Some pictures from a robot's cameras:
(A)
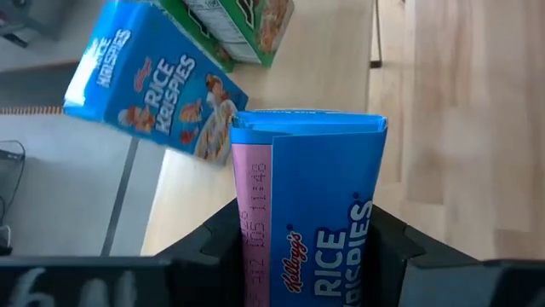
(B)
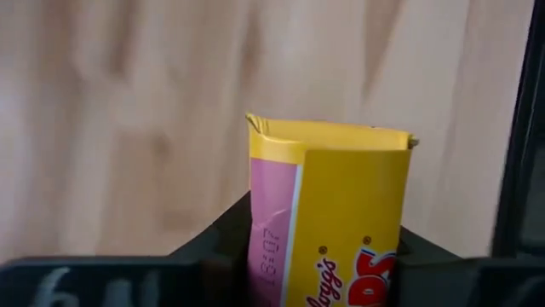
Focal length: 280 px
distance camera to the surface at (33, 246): 0.223m.
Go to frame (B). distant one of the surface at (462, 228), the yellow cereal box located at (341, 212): The surface at (462, 228).
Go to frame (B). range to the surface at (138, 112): 0.221m.
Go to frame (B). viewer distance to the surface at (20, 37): 0.219m.
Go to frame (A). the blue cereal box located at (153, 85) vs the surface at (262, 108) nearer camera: The blue cereal box located at (153, 85).
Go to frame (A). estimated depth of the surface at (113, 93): 0.151m.
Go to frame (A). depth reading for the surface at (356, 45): 0.234m.
